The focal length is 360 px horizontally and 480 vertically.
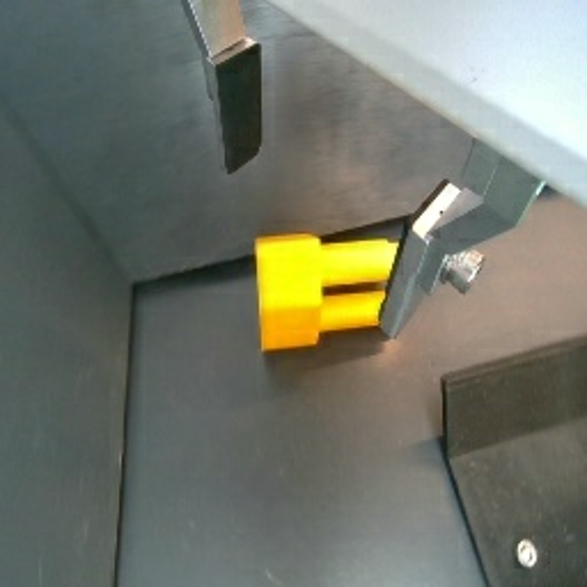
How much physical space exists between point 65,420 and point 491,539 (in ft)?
0.83

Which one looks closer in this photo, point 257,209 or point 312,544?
point 312,544

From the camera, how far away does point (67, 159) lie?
0.27 m

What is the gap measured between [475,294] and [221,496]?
21.8 centimetres

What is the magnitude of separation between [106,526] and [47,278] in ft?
0.41

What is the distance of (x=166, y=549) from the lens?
8.41 inches

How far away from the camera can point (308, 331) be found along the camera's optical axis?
245mm

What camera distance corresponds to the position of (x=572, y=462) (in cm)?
21.5

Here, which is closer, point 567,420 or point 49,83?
point 567,420

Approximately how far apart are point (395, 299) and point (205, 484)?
161mm

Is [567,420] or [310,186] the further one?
[310,186]

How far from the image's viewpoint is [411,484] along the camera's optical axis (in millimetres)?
222

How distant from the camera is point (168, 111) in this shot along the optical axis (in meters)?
0.28

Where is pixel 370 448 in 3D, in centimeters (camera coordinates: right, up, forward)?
(5.4, -7.4, 23.3)

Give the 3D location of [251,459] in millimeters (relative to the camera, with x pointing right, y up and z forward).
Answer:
(-23, -80, 234)

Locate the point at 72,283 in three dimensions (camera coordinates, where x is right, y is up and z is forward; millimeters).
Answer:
(-150, 7, 250)

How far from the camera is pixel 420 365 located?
25.6 centimetres

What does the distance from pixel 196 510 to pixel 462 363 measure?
0.20m

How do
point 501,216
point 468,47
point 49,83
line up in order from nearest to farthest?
point 468,47 < point 501,216 < point 49,83

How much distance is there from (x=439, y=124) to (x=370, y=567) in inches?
10.02

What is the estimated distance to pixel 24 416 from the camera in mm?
199

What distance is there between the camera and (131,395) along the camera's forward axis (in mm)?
258

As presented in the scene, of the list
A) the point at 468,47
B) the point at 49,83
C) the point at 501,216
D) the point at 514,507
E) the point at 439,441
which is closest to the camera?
the point at 468,47
